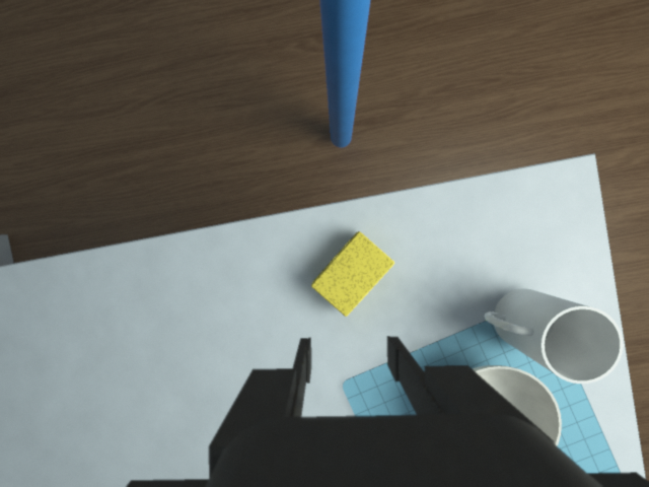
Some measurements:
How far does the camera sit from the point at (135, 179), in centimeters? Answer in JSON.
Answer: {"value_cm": 134.7}
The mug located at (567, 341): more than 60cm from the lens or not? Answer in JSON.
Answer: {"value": false}
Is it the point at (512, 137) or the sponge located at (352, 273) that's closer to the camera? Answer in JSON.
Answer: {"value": "sponge located at (352, 273)"}
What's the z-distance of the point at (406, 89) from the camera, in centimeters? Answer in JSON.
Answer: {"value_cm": 127.8}
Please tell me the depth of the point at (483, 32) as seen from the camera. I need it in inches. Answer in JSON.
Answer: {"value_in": 49.4}
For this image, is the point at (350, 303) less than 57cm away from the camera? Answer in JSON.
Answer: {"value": true}
